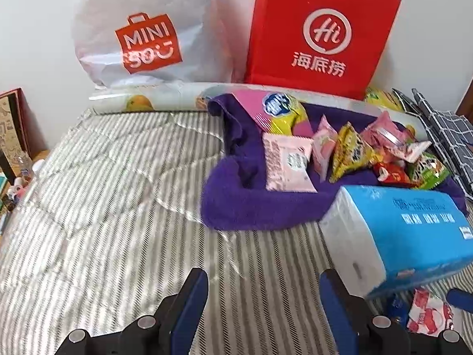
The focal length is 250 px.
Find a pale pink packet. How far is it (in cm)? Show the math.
Location: (287, 152)
Edges: (266, 164), (307, 161)
Size in pixels = √((307 - 266)² + (164 - 161)²) = 41 px
Physical size ≈ 4.2 cm
Distance from the camera = focal length × physical size / size in pixels = 250 × 4.2 / 41 = 25.6 cm
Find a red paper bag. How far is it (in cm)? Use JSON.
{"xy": [320, 22], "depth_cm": 31.2}
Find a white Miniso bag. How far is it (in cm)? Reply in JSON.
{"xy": [147, 24], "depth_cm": 24.4}
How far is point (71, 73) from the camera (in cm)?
36.4
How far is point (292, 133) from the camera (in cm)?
26.8
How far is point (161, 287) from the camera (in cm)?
16.7
